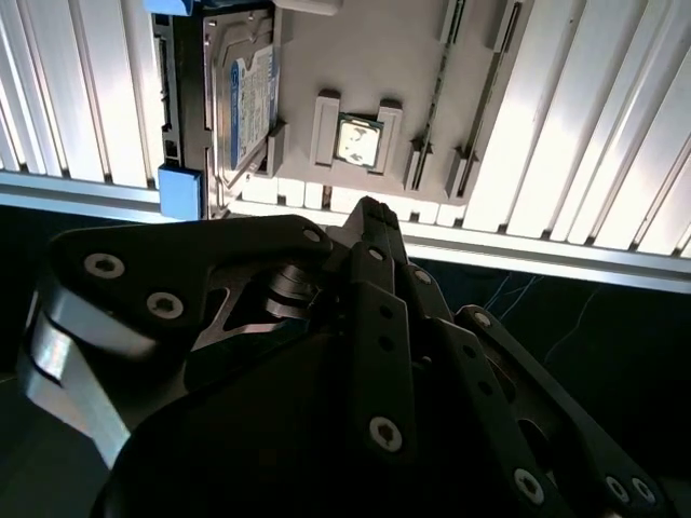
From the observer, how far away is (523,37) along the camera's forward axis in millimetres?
298

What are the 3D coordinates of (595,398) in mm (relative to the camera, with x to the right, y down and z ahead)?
(982, 556, 1655)

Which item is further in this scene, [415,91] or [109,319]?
[415,91]

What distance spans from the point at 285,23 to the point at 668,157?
1.019 feet

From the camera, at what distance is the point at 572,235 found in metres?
0.378

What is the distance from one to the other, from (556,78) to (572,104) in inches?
0.97

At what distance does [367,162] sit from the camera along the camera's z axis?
0.338 metres

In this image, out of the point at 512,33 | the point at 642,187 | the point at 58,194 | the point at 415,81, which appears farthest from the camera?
the point at 58,194

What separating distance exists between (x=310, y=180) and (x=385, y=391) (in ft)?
0.998

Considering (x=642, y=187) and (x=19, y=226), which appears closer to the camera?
(x=642, y=187)

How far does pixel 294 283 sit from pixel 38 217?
1589 mm

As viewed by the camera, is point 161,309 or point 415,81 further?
point 415,81

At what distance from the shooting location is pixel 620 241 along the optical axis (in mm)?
378

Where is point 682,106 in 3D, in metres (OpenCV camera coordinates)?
(0.253, -0.112, 0.316)

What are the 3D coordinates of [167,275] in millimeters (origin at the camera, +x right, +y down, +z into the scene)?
(-33, 4, 79)

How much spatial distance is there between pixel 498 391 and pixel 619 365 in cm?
180.0

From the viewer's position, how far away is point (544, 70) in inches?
12.21

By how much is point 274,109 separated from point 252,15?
9.2 cm

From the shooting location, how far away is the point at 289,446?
64mm

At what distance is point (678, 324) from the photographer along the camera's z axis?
1428mm

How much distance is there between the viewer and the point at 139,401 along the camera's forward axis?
2.73 inches

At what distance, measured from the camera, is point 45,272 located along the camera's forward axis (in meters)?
0.071

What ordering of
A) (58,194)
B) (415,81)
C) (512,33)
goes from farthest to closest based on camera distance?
1. (58,194)
2. (415,81)
3. (512,33)
